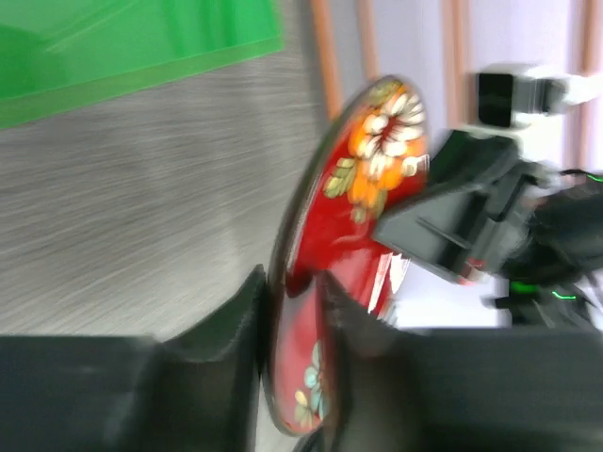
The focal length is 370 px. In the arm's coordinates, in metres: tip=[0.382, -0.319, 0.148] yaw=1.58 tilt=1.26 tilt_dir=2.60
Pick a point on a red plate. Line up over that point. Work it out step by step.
Red plate: at (369, 164)
Going straight down, the gripper lands at: (100, 267)
Offset right in the picture ~ 0.033 m
Offset up in the picture ~ 0.049 m
Picture right, in the arm's axes = (cos(yaw), sin(yaw)) = (cos(1.58), sin(1.58)) = (-0.009, 1.000)
Picture up, in the arm's axes = (-sin(yaw), cos(yaw)) = (-1.000, -0.009)
Move = offset right * picture right + offset up * picture up = 0.033 * (-0.009, 1.000) + 0.049 * (-1.000, -0.009) = (-0.049, 0.033) m
New position = tip + move = (0.382, -0.319) + (-0.049, 0.033) = (0.333, -0.286) m
Length of the move = sqrt((-0.049)**2 + 0.033**2) = 0.059 m
Lined up already (within 0.02 m)? 0.059 >= 0.02, so no
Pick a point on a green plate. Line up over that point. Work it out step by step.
Green plate: at (72, 54)
Going straight down, the gripper lands at: (100, 267)
Offset right in the picture ~ -0.025 m
Offset up in the picture ~ 0.116 m
Picture right, in the arm's axes = (cos(yaw), sin(yaw)) = (cos(1.58), sin(1.58)) = (-0.009, 1.000)
Picture up, in the arm's axes = (-sin(yaw), cos(yaw)) = (-1.000, -0.009)
Move = offset right * picture right + offset up * picture up = -0.025 * (-0.009, 1.000) + 0.116 * (-1.000, -0.009) = (-0.116, -0.026) m
New position = tip + move = (0.382, -0.319) + (-0.116, -0.026) = (0.266, -0.345) m
Length of the move = sqrt((-0.116)**2 + (-0.026)**2) = 0.119 m
Lined up already (within 0.02 m)? 0.119 >= 0.02, so no
